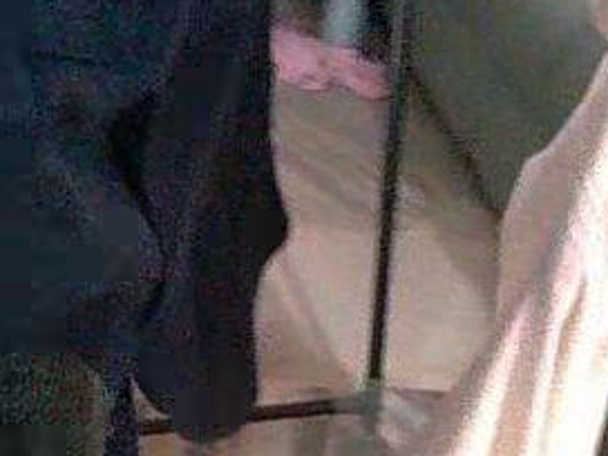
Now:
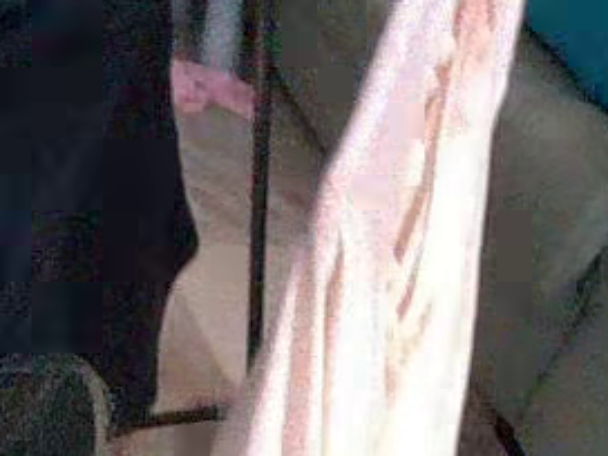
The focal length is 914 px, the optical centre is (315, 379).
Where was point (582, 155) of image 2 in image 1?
out of view
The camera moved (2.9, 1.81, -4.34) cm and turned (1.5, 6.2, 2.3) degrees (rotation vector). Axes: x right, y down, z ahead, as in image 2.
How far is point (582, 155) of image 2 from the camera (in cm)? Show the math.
Same point in image 1: out of view, so can't triangulate
Depth ≈ 92.9 cm
